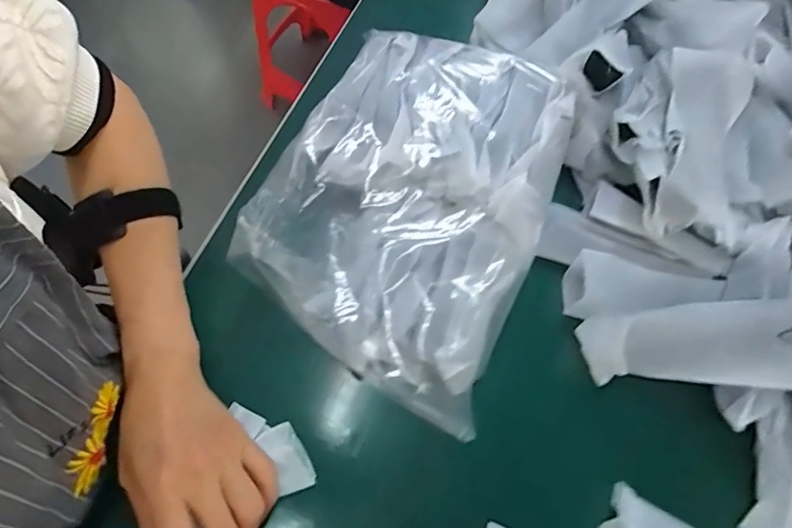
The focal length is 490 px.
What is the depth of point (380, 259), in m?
0.325
